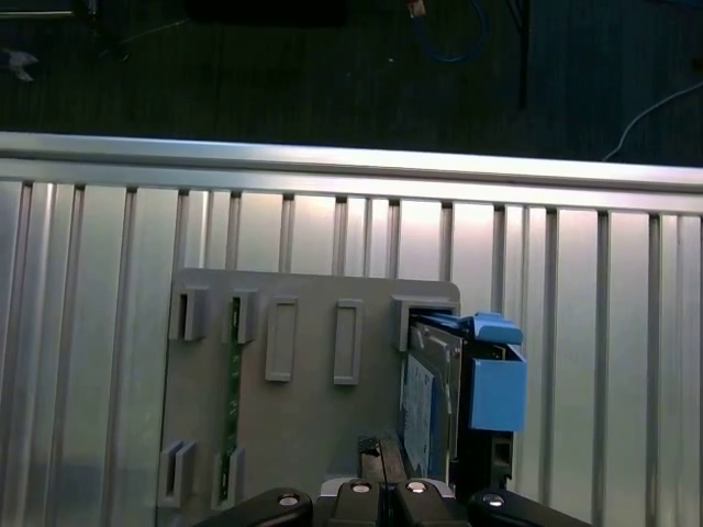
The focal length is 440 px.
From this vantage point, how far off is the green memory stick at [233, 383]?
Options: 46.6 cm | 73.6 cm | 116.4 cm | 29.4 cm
29.4 cm
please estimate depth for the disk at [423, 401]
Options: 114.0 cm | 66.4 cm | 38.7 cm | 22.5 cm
22.5 cm
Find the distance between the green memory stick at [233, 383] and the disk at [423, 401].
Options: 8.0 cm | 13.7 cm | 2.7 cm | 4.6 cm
13.7 cm
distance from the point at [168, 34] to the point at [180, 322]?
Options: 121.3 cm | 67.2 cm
121.3 cm
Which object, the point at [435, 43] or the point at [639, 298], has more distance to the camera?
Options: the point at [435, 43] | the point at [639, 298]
the point at [435, 43]
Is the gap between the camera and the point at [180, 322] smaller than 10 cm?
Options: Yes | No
No
